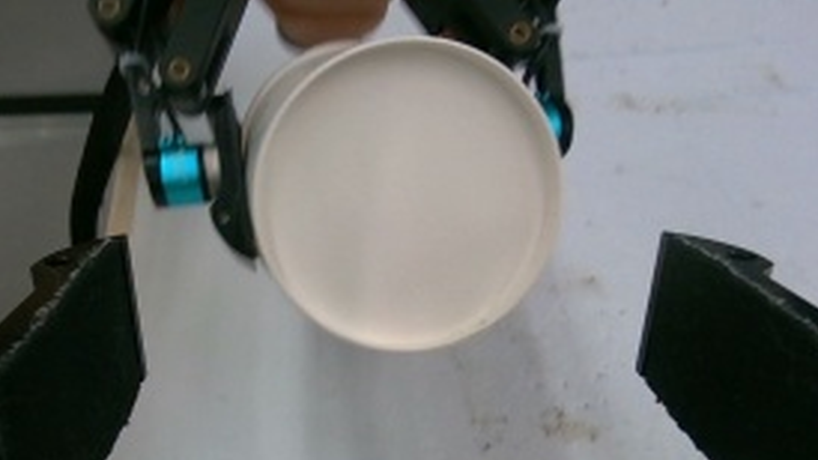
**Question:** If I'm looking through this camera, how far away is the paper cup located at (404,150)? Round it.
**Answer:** Roughly 12 centimetres from the viewpoint.

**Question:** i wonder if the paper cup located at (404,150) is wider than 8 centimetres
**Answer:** no

